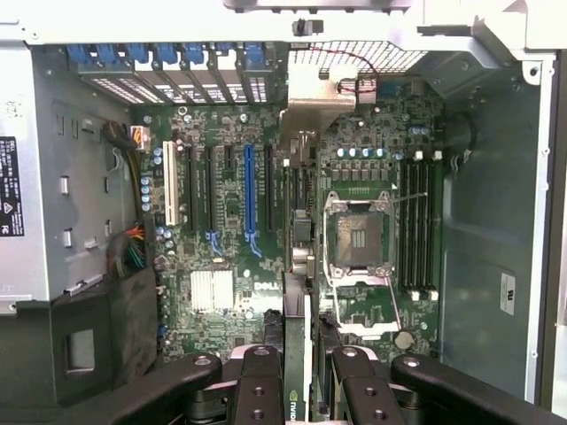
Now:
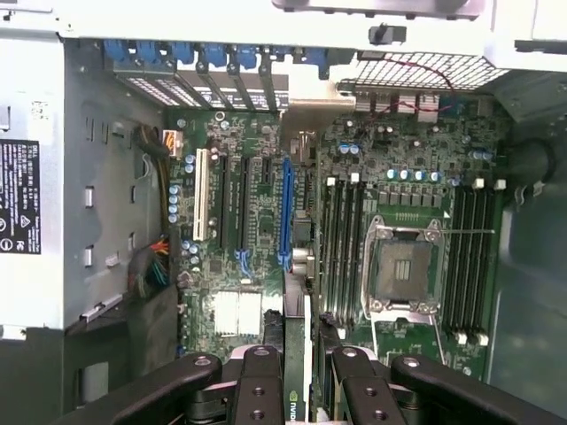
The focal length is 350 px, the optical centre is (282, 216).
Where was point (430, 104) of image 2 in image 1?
[368, 88]
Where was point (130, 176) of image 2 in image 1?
[102, 168]
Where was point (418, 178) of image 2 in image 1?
[365, 155]
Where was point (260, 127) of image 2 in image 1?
[220, 118]
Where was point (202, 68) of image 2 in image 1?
[157, 66]
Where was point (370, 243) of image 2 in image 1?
[328, 217]
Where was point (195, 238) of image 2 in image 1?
[168, 223]
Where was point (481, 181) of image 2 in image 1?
[420, 153]
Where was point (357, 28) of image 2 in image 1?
[282, 23]
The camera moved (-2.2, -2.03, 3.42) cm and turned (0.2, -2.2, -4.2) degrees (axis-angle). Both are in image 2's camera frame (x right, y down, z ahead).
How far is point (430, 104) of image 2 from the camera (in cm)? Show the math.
Same point in image 1: (368, 88)
Lens distortion: small
Corrected for the turn = (368, 88) rotated by (-0.2, 2.2, 4.2) degrees = (391, 95)
Disparity in x = 391 − 430 = -39 px
Pixels from centre = 391 − 282 = 109 px
Depth = (focal length × move right − pixels from centre × move ahead) ÷ disparity = (350 × (-2.2) − 109 × 3.42) ÷ (-39) = (-770 − 372.78) ÷ (-39) = -1142.78 ÷ (-39) = 29.3 cm
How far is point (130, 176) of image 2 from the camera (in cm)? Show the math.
Same point in image 1: (102, 168)
Lens distortion: small
Corrected for the turn = (102, 168) rotated by (-0.2, 2.2, 4.2) degrees = (123, 158)
Disparity in y = 158 − 176 = -18 px
Pixels from centre = 158 − 216 = -58 px
Depth = (focal length × move down − pixels from centre × move ahead) ÷ disparity = (350 × (-2.03) − (-58) × 3.42) ÷ (-18) = (-710.5 − (-198.36)) ÷ (-18) = -512.14 ÷ (-18) = 28.5 cm
